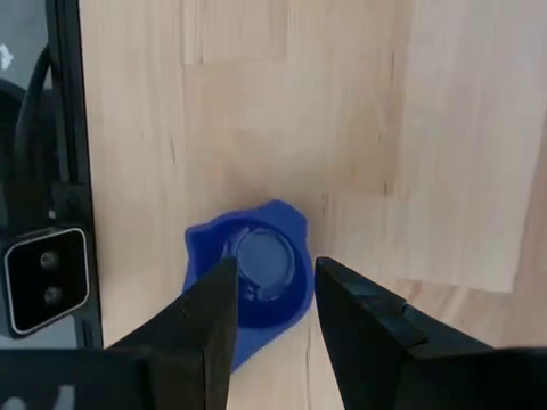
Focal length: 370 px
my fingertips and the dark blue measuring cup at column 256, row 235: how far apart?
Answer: That's about 2.0 in.
